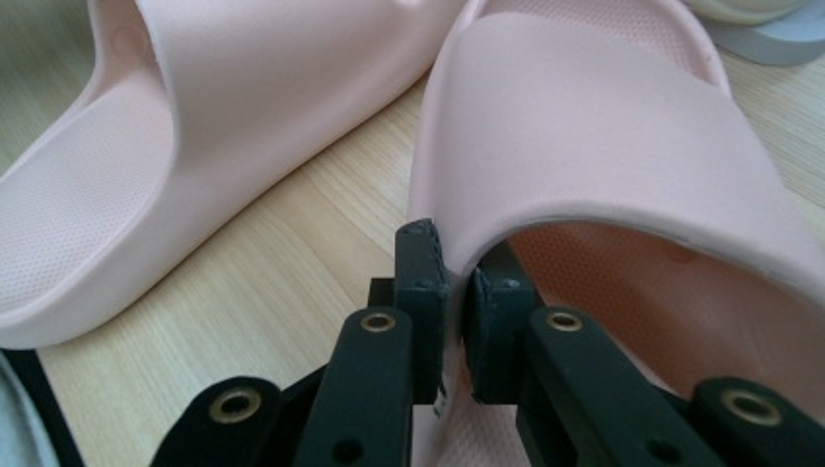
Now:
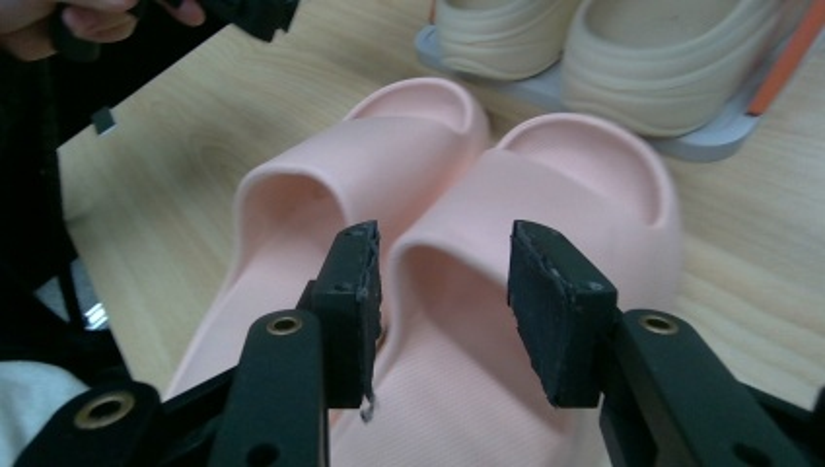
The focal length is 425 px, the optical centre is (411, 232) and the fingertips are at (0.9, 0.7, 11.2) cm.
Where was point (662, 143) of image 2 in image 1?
[724, 32]
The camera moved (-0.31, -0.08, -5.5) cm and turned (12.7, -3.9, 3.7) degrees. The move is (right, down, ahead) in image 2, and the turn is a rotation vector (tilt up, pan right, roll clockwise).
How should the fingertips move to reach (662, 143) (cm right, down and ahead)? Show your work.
In image 1: (724, 32)
Lens distortion: small
Without the rotation = (724, 32) rotated by (-12.7, 3.9, -3.7) degrees = (732, 111)
Parallax in x = 732 - 662 = 70 px
Pixels from centre = 732 - 411 = 321 px
Depth = (focal length * move right - pixels from centre * move ahead) / parallax = (425 * (-0.31) - 321 * (-5.5)) / 70 = (-131.75 - (-1765.5)) / 70 = 1633.75 / 70 = 23.3 cm
Right of the camera ≈ 13.9 cm
Down from the camera ≈ -5.0 cm
From the fingertips = (right, down, depth) - fingertips = (13.9, -5.0, 23.3) - (0.9, 0.7, 11.2) = (13.0, -5.7, 12.1) cm
Between the fingers? no
